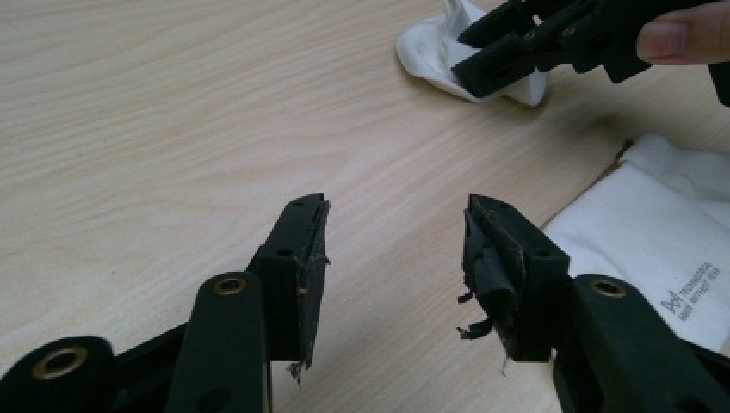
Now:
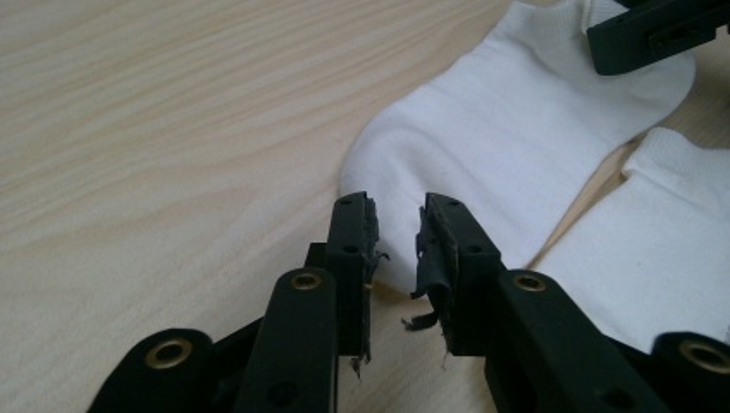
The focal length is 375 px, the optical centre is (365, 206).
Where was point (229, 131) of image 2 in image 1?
[326, 115]
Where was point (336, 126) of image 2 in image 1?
[402, 117]
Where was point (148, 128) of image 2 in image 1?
[270, 109]
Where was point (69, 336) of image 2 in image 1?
[233, 236]
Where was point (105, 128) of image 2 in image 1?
[240, 107]
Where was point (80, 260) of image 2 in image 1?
[233, 191]
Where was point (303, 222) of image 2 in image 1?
[383, 179]
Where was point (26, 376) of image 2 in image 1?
[210, 256]
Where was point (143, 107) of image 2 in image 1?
[264, 95]
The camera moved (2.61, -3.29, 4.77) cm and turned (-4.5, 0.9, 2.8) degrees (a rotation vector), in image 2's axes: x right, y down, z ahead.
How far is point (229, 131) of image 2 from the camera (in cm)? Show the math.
Same point in image 1: (326, 115)
Lens distortion: small
Corrected for the turn = (326, 115) rotated by (4.5, -0.9, -2.8) degrees = (314, 85)
Shift in x = 314 - 229 = 85 px
Pixels from centre = 314 - 365 = -51 px
Depth = (focal length * move right - pixels from centre * move ahead) / shift = (375 * 2.61 - (-51) * 4.77) / 85 = (978.75 - (-243.27)) / 85 = 1222.02 / 85 = 14.4 cm
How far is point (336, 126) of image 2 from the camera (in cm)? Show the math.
Same point in image 1: (402, 117)
Lens distortion: small
Corrected for the turn = (402, 117) rotated by (4.5, -0.9, -2.8) degrees = (392, 84)
Shift in x = 392 - 336 = 56 px
Pixels from centre = 392 - 365 = 27 px
Depth = (focal length * move right - pixels from centre * move ahead) / shift = (375 * 2.61 - 27 * 4.77) / 56 = (978.75 - 128.79) / 56 = 849.96 / 56 = 15.2 cm
